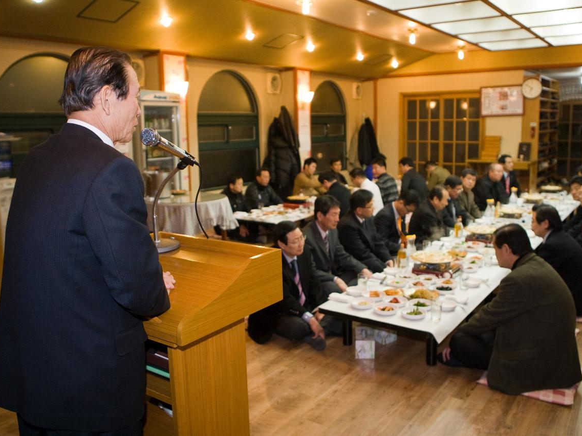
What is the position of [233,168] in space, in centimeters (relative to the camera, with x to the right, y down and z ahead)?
(-101, -87, 944)

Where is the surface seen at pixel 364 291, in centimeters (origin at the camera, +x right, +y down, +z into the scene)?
(56, 56, 408)

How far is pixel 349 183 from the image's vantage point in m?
12.3

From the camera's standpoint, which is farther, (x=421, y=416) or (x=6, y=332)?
(x=421, y=416)

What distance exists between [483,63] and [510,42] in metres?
1.49

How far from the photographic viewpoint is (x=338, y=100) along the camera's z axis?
12.1 meters

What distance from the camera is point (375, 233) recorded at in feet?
18.4

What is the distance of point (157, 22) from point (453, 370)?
5235mm

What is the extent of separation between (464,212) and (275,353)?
3.57 metres

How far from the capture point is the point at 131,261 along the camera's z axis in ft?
4.64

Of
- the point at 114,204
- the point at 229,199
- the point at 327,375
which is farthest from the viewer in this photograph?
the point at 229,199

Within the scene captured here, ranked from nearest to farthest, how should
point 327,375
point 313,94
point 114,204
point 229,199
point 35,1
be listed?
point 114,204, point 327,375, point 35,1, point 229,199, point 313,94

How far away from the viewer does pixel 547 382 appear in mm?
3351

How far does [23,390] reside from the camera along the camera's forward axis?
1.50 meters

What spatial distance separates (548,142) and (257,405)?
428 inches

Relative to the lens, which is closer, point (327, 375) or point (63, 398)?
point (63, 398)

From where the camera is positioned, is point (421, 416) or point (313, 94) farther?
point (313, 94)

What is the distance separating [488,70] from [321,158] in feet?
12.8

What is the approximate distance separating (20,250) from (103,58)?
56cm

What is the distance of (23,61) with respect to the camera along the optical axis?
252 inches

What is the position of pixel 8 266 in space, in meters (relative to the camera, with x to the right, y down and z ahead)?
(-0.78, 0.13, 1.50)

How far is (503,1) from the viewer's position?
6.27 meters

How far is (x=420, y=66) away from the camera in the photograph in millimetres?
11733
